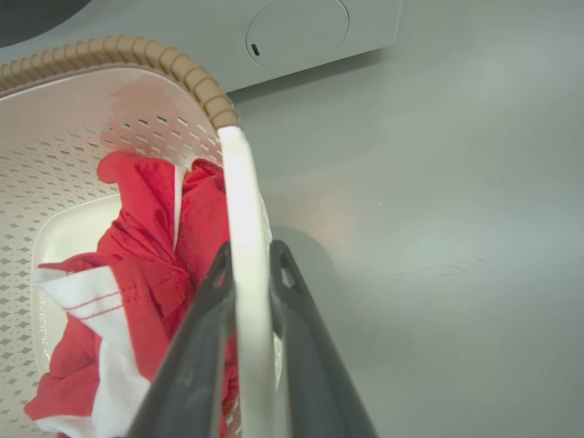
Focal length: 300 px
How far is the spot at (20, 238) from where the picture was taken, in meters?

0.227 m or so.

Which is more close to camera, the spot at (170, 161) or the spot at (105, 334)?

I'd say the spot at (105, 334).

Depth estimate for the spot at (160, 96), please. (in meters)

It's about 0.153 m away.

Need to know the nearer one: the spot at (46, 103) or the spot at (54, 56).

It looks like the spot at (54, 56) is nearer.

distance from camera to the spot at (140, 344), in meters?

Roughly 0.124 m.

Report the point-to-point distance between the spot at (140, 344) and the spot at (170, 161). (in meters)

About 0.121 m.

